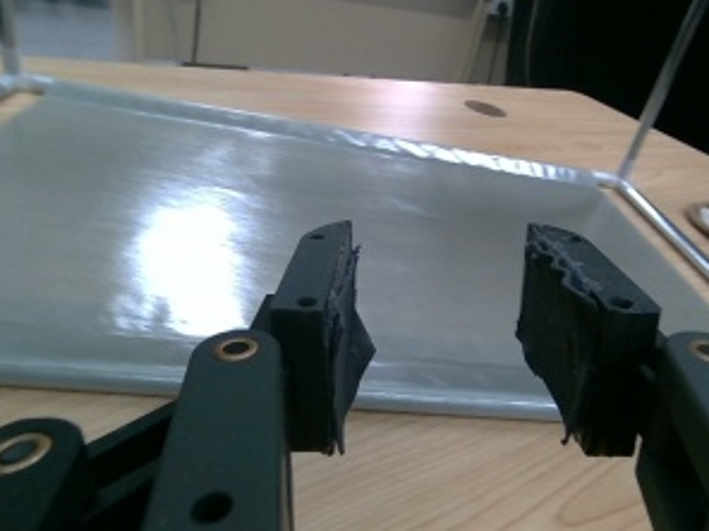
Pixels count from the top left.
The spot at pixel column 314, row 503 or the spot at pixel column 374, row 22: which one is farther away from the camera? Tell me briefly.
It's the spot at pixel column 374, row 22.
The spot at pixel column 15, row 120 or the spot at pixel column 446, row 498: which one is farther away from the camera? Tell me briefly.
It's the spot at pixel column 15, row 120.
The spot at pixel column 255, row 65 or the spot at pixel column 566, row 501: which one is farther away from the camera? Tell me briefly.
It's the spot at pixel column 255, row 65.
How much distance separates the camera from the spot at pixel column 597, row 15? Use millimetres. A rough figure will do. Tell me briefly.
1296 mm.
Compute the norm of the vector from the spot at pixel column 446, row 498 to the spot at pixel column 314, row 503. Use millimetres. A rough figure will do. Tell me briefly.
Estimated: 44 mm.
